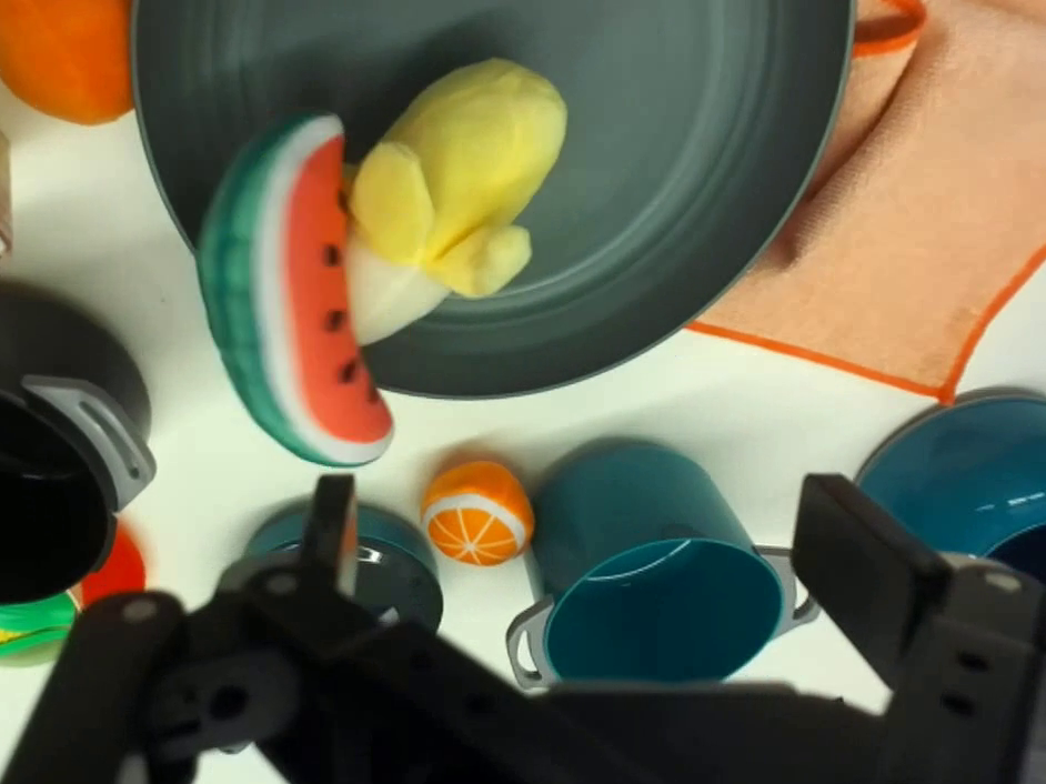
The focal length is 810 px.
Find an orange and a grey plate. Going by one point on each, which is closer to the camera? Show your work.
Orange: at (475, 512), depth ≈ 38.8 cm
Grey plate: at (697, 81), depth ≈ 31.5 cm
Comparison: 31.5 < 38.8
Closer: grey plate
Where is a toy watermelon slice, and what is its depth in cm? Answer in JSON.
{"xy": [278, 223], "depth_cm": 24.2}
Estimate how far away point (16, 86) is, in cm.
27.0
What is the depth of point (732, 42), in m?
0.31
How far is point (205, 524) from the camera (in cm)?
43.1
